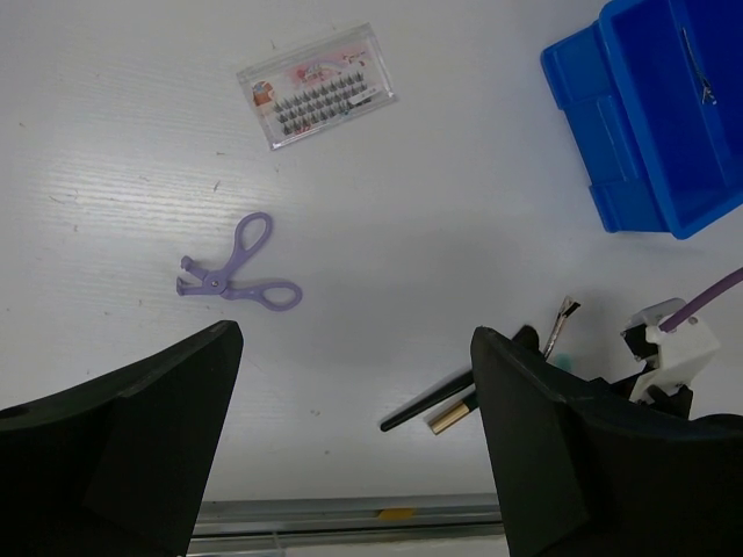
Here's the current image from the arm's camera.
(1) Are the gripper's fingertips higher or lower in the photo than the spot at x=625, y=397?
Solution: higher
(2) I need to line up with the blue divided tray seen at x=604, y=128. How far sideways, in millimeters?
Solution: right by 203
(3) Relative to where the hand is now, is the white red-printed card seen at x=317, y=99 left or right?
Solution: left
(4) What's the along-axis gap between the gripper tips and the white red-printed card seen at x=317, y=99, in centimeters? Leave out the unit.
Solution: 27.3
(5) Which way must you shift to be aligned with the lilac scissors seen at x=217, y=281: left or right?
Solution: left
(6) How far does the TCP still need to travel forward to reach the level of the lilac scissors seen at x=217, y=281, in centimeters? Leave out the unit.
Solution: 15.2
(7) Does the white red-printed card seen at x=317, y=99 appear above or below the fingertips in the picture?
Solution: above
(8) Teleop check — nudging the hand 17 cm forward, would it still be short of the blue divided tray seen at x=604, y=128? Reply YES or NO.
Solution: YES
